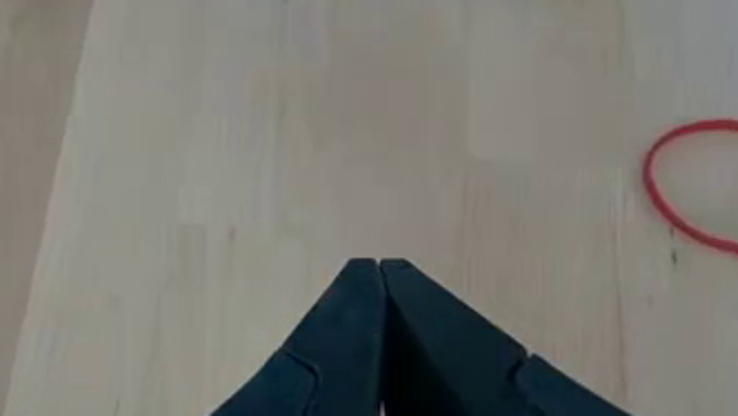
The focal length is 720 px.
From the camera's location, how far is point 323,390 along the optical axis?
0.067 meters

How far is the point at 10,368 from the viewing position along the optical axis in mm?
226

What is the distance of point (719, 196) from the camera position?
223 mm

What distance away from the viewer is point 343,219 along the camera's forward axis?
0.230 m

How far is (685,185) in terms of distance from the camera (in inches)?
8.83

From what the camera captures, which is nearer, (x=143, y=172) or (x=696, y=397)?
(x=696, y=397)

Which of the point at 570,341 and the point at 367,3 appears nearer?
the point at 570,341

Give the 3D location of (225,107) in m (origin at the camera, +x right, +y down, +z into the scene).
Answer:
(-0.050, -0.034, 0.243)

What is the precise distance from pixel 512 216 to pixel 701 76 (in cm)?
7.4

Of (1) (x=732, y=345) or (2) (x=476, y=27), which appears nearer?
(1) (x=732, y=345)

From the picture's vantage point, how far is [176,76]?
248 mm

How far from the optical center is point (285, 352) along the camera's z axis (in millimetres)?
74

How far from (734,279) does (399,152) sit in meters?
0.102

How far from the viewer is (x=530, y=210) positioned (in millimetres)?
226

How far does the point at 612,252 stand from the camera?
22.1cm

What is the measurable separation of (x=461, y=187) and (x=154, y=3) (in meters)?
0.131

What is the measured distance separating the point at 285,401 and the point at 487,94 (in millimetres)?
186

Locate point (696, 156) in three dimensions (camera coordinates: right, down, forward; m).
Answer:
(0.097, -0.016, 0.226)

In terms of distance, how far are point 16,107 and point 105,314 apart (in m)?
0.087

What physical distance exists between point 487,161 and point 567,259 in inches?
1.49

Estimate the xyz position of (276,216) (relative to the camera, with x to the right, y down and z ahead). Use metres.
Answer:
(-0.030, 0.003, 0.232)
